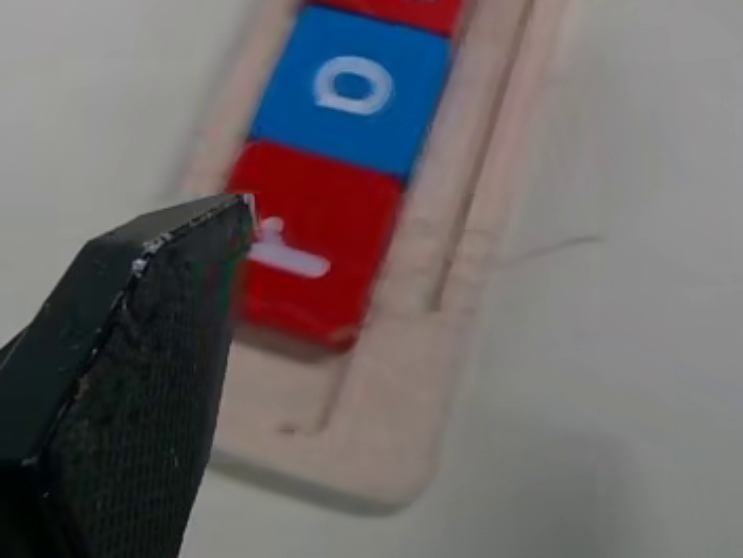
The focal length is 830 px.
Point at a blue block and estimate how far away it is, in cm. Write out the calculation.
Pixel: (358, 85)
Endpoints: (276, 67), (434, 110)
Size in the image = √((434 - 276)² + (110 - 67)²) = 164 px
Actual size ≈ 3.1 cm
Distance = focal length · actual size / size in the image = 830 · 3.1 / 164 = 15.7 cm
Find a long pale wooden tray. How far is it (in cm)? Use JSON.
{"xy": [333, 428], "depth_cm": 13.6}
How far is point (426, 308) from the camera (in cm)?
14.5
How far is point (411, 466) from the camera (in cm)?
13.4
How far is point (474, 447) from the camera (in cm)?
13.6
